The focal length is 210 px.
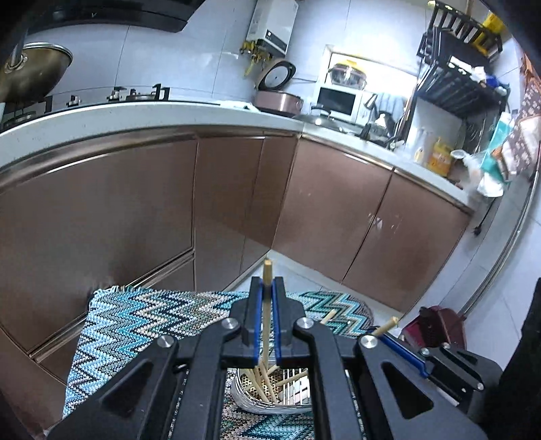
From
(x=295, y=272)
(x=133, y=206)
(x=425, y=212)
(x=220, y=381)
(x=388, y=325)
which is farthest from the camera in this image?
(x=295, y=272)

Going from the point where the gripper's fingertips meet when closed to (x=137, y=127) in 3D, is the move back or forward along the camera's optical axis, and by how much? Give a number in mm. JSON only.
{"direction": "forward", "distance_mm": 137}

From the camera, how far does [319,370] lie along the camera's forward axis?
0.054m

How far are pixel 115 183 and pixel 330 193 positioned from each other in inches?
33.09

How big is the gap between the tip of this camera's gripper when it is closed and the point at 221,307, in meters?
0.275

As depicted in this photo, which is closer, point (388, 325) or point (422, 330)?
point (388, 325)

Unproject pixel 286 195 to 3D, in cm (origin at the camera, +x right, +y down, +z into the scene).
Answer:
(9.5, -16.3, 102.8)

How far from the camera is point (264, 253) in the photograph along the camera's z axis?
1.133 metres

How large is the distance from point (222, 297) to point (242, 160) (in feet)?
1.317

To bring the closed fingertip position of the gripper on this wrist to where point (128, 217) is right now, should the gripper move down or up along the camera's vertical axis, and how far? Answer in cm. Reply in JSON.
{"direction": "up", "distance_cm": 5.6}

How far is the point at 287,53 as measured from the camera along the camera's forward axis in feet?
3.770

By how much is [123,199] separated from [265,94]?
1.164 metres

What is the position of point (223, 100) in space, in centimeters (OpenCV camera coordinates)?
(-27.0, -77.9, 107.6)

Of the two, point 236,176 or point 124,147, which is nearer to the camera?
point 124,147

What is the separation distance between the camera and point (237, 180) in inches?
24.66

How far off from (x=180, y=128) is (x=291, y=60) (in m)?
1.376

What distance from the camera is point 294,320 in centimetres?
8.5

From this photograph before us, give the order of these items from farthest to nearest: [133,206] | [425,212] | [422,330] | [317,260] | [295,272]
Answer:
1. [295,272]
2. [317,260]
3. [425,212]
4. [422,330]
5. [133,206]

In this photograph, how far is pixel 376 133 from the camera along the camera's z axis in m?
1.088

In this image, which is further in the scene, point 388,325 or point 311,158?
point 311,158

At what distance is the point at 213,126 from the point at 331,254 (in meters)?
0.828

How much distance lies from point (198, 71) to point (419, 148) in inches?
53.30

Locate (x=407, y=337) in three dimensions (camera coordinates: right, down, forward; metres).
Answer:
(0.515, 0.402, 0.556)

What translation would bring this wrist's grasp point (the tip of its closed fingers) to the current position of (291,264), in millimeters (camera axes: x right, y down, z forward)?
(137, 174, 1036)

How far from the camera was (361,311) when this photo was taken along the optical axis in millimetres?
418

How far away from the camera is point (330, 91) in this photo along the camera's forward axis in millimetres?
1154

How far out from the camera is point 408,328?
58.4cm
